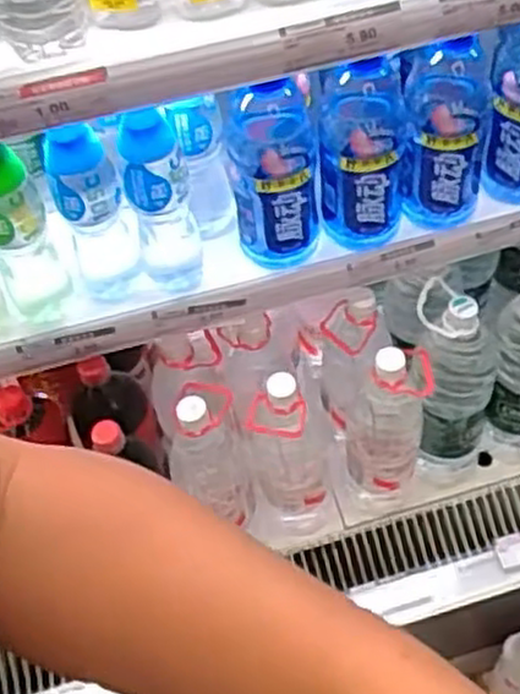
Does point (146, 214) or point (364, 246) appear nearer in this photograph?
point (146, 214)

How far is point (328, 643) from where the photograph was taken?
32.0 centimetres

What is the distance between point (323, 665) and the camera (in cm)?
31.8

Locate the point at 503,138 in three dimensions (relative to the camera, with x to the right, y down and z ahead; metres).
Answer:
(0.255, -0.217, 0.871)

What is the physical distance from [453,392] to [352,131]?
427 millimetres

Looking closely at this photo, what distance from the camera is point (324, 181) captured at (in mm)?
868

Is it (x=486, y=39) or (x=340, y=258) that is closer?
(x=486, y=39)

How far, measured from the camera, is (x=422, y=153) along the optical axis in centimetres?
83.6

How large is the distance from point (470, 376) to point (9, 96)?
0.68 metres

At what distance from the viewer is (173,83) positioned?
2.143 ft

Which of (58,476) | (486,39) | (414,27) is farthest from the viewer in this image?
(486,39)

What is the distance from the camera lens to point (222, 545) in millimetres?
364

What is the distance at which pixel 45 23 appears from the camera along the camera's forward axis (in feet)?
2.06

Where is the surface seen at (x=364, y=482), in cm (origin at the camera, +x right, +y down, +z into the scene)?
(13.3, 17.2, 110.9)

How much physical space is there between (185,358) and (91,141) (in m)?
0.32

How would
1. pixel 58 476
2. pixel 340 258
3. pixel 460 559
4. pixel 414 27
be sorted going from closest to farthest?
pixel 58 476 < pixel 414 27 < pixel 340 258 < pixel 460 559

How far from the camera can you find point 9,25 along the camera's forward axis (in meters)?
0.62

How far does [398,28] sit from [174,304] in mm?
374

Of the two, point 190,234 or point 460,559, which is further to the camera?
point 460,559

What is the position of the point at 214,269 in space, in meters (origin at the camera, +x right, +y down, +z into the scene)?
(-0.053, -0.091, 0.991)

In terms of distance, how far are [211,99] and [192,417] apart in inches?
13.11

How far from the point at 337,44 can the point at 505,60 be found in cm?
23.7

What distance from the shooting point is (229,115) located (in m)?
0.83
